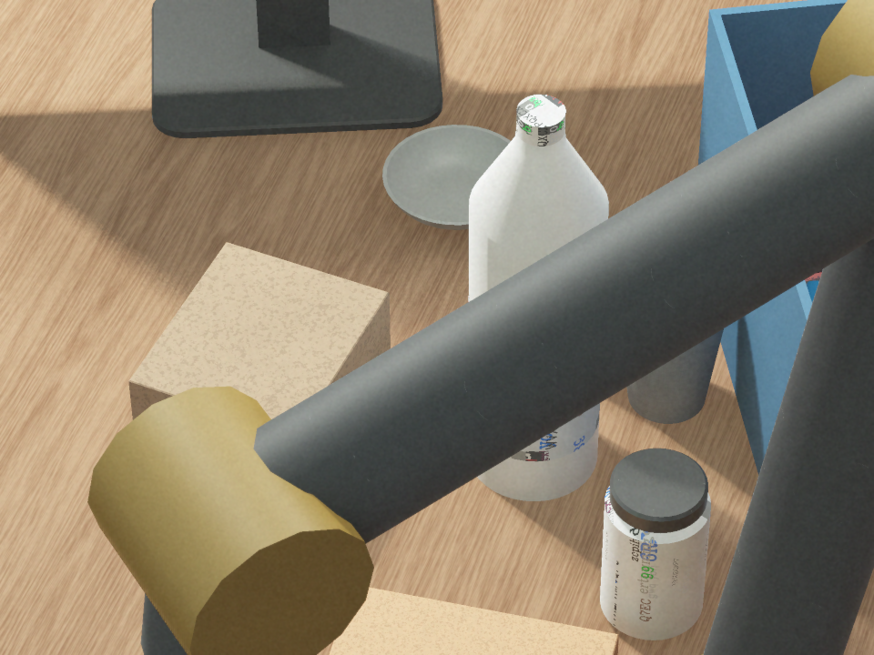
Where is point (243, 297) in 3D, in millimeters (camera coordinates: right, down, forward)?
(-132, -20, 2182)

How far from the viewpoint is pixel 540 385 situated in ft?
4.96

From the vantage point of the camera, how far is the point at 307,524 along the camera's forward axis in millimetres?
1476

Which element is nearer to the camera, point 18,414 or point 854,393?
point 854,393

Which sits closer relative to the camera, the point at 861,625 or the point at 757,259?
the point at 757,259

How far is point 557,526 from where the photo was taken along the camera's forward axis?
7.010ft

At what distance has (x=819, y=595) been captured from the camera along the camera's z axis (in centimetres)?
173.1

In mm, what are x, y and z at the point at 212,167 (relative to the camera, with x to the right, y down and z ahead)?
(-167, -119, 2385)

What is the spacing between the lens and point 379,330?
86.22 inches

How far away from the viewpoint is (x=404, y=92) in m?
2.43

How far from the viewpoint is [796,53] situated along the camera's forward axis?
7.215 ft

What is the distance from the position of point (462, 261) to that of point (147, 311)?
0.23 metres

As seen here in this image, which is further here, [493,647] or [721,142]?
[721,142]

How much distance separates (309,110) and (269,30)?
81 mm

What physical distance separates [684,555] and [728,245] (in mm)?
522

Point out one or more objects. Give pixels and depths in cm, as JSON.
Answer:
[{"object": "jar", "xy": [655, 544], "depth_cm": 199.3}]

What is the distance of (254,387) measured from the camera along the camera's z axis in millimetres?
2123

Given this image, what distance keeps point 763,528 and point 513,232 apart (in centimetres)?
33.5
